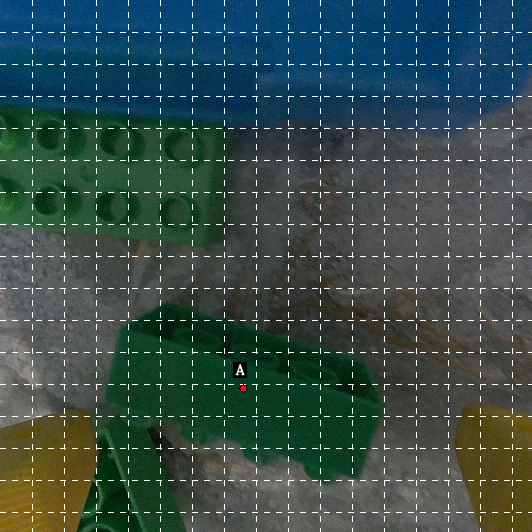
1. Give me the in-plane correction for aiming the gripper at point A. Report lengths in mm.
left 8 and up 4
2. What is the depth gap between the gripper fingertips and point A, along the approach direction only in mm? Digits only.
8
